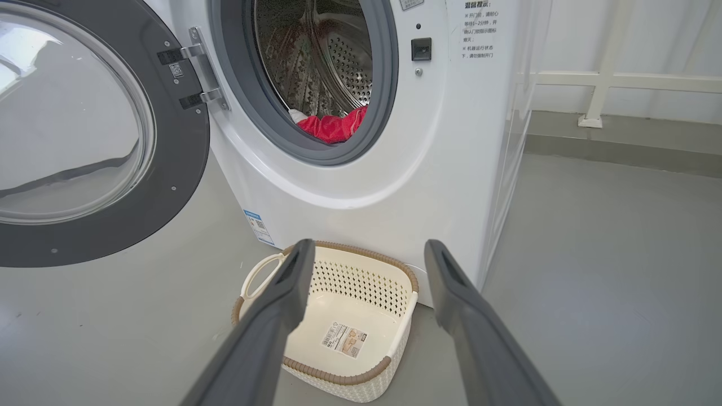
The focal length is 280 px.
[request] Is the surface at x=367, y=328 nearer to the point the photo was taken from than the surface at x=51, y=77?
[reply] nope
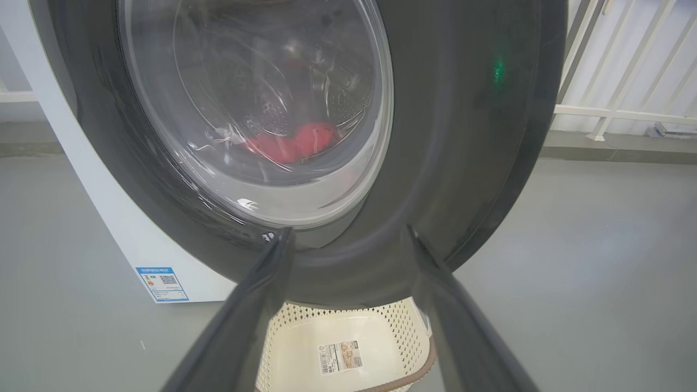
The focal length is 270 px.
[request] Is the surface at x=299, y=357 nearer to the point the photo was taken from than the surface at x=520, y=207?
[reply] yep
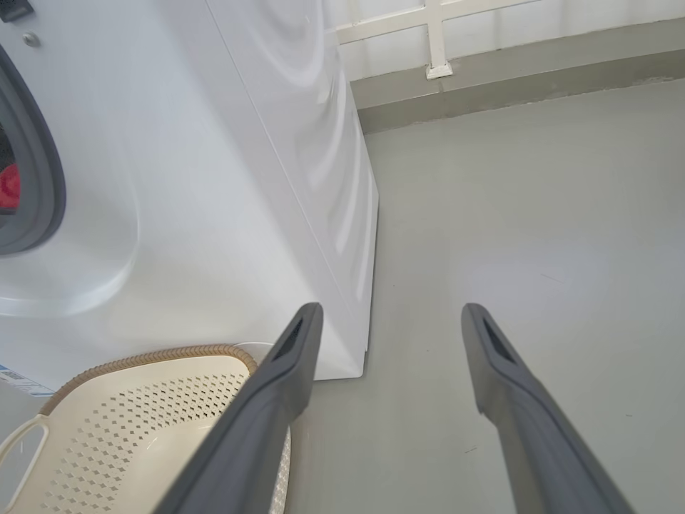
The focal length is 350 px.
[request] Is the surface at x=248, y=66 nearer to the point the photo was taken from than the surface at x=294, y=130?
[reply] yep
